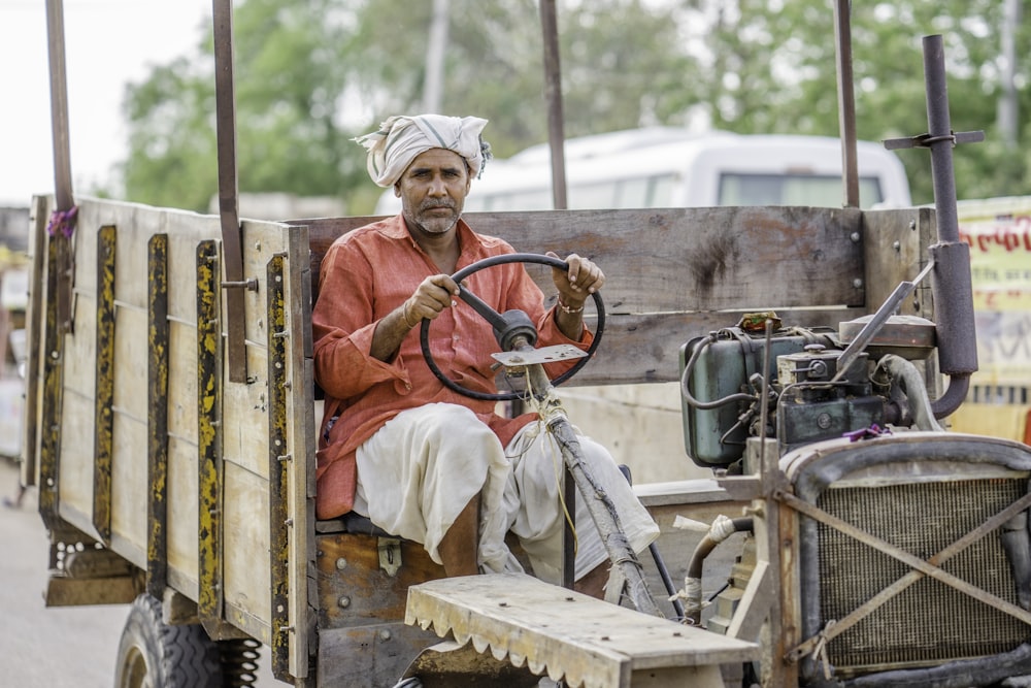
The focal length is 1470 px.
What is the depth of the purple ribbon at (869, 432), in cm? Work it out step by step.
Edges: (845, 438), (888, 427)
Actual span ≈ 9.5 cm
Apparent span = √((888 - 845)² + (438 - 427)²) = 44 px
Distance from the camera = focal length · actual span / apparent span = 1470 · 9.5 / 44 = 317.4 cm
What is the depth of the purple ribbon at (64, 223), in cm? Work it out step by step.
Edges: (70, 208), (70, 237)
Actual span ≈ 10.9 cm
Apparent span = 237 - 208 = 29 px
Distance from the camera = focal length · actual span / apparent span = 1470 · 10.9 / 29 = 552.5 cm
